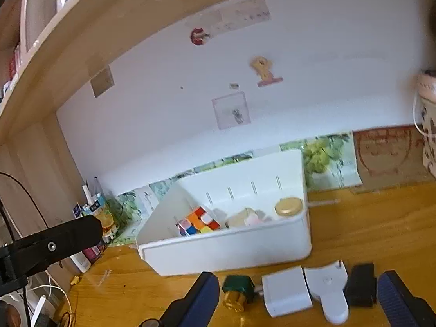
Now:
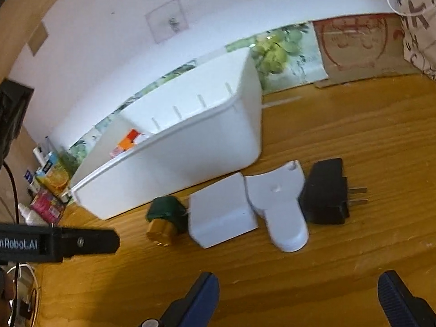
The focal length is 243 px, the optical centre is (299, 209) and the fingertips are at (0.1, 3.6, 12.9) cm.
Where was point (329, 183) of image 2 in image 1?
[364, 280]
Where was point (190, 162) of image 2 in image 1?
[259, 251]
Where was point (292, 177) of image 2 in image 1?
[339, 274]
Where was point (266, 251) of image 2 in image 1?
[319, 322]
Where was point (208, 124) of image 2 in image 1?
[280, 229]
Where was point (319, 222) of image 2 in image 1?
[356, 305]
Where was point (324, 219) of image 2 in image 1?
[360, 303]
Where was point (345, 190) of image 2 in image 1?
[375, 285]
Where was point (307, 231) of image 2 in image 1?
[348, 311]
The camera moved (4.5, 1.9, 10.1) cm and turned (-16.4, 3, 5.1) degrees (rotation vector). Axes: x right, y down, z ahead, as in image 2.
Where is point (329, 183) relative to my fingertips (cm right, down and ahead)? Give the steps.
Same point in image 1: (364, 280)
Lens distortion: too large to triangulate
Estimated depth ~ 19.7 cm
Right of the camera = (x - centre x) * depth / focal length = (329 - 299) * 19.7 / 243 = 2.4 cm
Down from the camera = (y - centre y) * depth / focal length = (183 - 209) * 19.7 / 243 = -2.1 cm
From the fingertips = (right, down, depth) - fingertips = (2.4, -2.1, 19.7) - (0.1, 3.6, 12.9) = (2.3, -5.7, 6.8) cm
If I closed now, would that point be between the fingertips? no
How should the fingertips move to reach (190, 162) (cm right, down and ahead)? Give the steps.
Same point in image 1: (259, 251)
Lens distortion: too large to triangulate
Estimated depth ~ 24.6 cm
Right of the camera ~ -12.0 cm
Down from the camera ~ -5.1 cm
From the fingertips = (right, down, depth) - fingertips = (-12.0, -5.1, 24.6) - (0.1, 3.6, 12.9) = (-12.1, -8.7, 11.7) cm
If I closed now, would that point be between the fingertips? no
